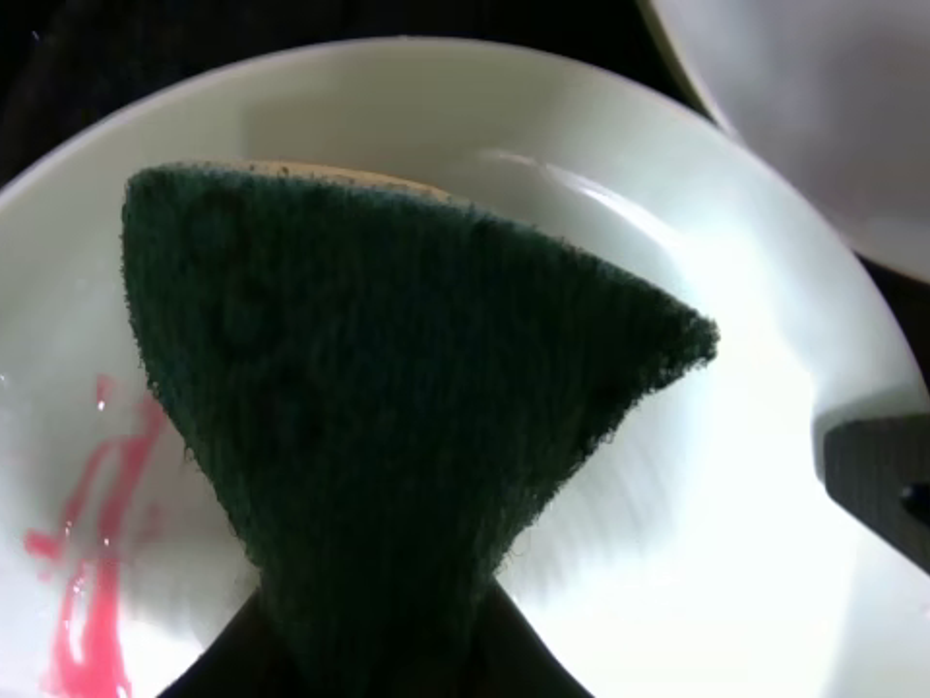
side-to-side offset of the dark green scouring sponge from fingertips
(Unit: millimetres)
3 mm right
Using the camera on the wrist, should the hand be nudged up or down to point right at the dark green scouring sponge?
Up
